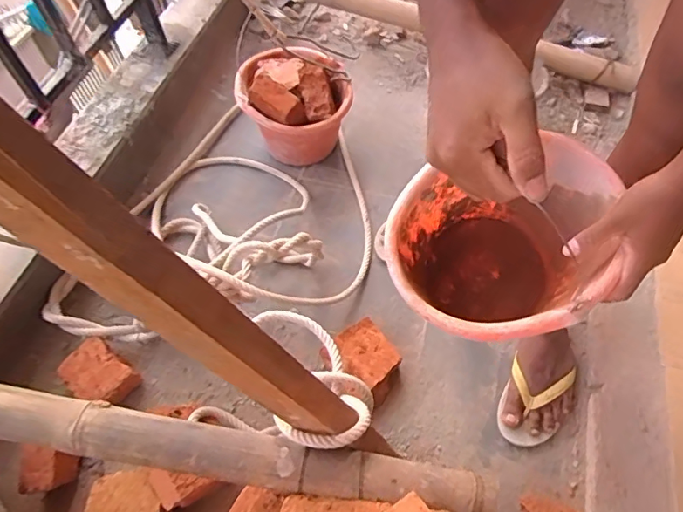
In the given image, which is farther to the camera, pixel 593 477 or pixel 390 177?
pixel 390 177

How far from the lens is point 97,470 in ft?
2.53

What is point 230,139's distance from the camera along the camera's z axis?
1.16m

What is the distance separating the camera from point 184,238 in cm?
100.9

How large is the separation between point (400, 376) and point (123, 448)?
1.393ft

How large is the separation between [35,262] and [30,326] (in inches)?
4.00

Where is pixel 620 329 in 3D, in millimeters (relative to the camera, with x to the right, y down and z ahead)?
(474, 125, 801)

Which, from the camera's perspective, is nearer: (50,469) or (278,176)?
(50,469)

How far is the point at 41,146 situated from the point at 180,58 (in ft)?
3.03

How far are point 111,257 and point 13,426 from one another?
396 mm

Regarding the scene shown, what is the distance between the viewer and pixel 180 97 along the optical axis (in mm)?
1148

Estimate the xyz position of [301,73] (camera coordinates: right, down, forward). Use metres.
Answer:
(-0.075, -0.354, 0.982)

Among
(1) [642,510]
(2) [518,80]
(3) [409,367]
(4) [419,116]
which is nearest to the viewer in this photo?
(2) [518,80]

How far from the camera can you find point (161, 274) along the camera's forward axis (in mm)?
374

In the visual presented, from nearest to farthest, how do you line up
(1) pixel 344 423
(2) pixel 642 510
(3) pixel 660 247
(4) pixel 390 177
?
(3) pixel 660 247 → (1) pixel 344 423 → (2) pixel 642 510 → (4) pixel 390 177

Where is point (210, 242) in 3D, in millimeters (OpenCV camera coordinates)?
(-244, -27, 978)

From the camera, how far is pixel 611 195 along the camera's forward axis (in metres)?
0.51

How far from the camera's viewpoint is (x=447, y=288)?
64.7 centimetres

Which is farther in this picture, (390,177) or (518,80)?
(390,177)

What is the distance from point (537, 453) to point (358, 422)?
0.34m

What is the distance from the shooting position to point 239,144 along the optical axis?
114.7 cm

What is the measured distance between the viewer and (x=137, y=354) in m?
0.87

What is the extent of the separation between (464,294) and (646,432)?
0.38m
